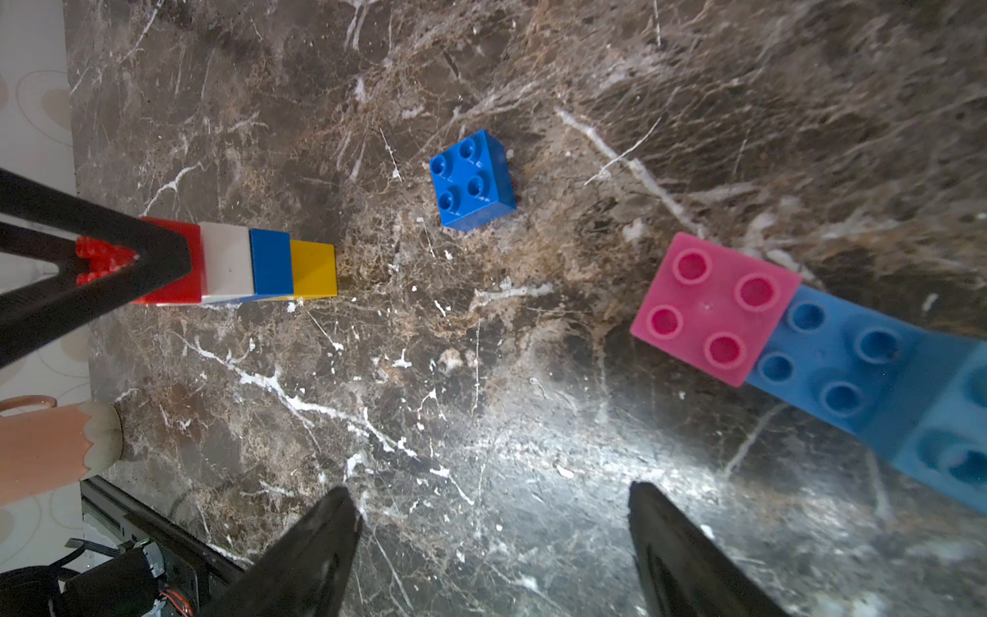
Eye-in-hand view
Q1. In a mirrored copy of this image, which would be further right, the pink brick at (717, 298) or the blue block at (471, 176)?
A1. The blue block

Q2. In this frame rotated by 180 degrees, is the pink brick at (717, 298) to the left or right of the blue block at (471, 176)?
A2. Left

Q3. Which wording, closer to or farther from, turns 'the pink brick at (717, 298) is ___ the lens than the blue brick at (269, 242)' into an incorrect statement?
A3. Farther from

